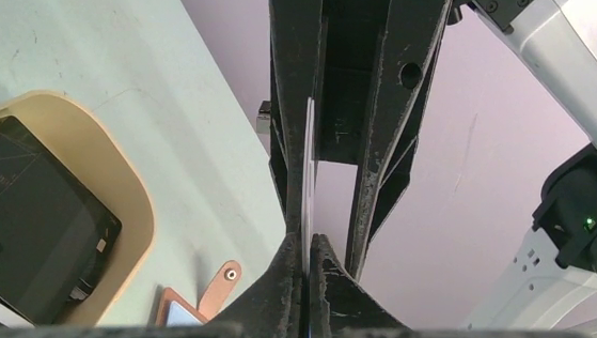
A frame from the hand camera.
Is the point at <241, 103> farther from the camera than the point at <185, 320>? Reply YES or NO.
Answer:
YES.
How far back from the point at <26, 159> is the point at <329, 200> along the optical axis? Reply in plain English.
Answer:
Estimated 0.549 meters.
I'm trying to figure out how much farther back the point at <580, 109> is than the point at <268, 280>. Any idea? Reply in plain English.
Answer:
The gap is 0.198 meters.
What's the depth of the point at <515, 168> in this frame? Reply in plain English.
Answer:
It's 0.726 meters away.
